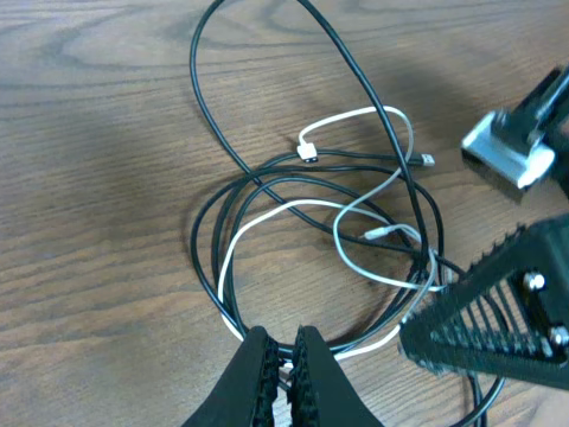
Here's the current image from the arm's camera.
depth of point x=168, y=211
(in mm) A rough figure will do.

304

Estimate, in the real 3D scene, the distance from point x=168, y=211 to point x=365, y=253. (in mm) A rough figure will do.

165

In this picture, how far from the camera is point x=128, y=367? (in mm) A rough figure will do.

261

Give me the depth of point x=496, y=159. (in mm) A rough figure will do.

192

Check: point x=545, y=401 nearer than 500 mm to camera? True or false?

true

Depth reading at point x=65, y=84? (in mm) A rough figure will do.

324

